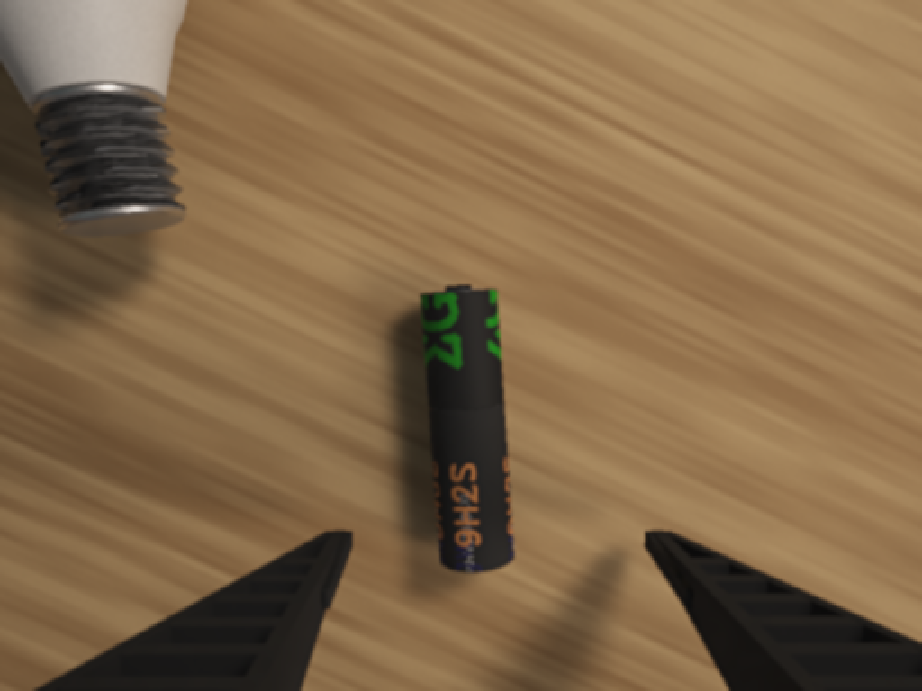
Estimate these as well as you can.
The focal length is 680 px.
Quick one: gripper-relative move to the point at (649, 332), all three components? [cm]
=> right: 3.8cm; up: 4.8cm; forward: 1.4cm
how far in front of the tool tip is the point at (413, 495), along the approach
[cm]
=> about 1.1cm
In this image, is the bulb at (99, 107) less than 20cm from the tips of the fingers? (Y/N)
=> Y
